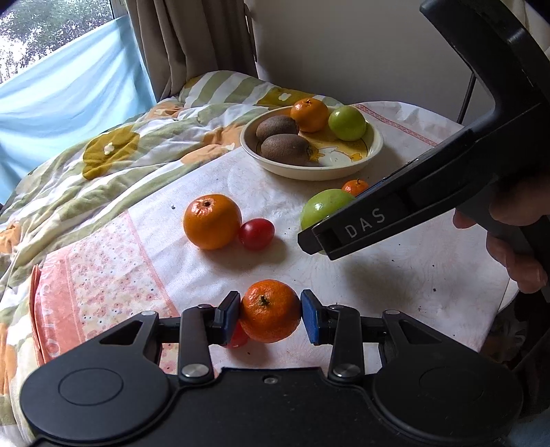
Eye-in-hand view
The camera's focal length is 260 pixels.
**Question:** ok so the spot at <104, 80> and the small mandarin at <270, 311>, which one is further away from the camera in this shot
**Answer:** spot at <104, 80>

**Question:** Of the spot at <210, 320> and the spot at <148, 169>, which sits deeper in the scene?
**Answer:** spot at <148, 169>

**Question:** what is distance between the small mandarin at <270, 311> and the spot at <271, 100>
Report lengths in centimeters. Roughly is fine. Leave out the unit.
**Answer:** 95

**Question:** The spot at <263, 22> and the spot at <210, 320>: distance in centimeters? Roughly is fine. Leave out the unit.
**Answer:** 146

**Question:** Pick the farther one: the spot at <271, 100> or the spot at <158, 140>.
**Answer:** spot at <271, 100>

**Question:** i need the depth for the spot at <95, 145>
Report lengths in centimeters. Roughly is fine. Leave out the unit.
**Answer:** 75

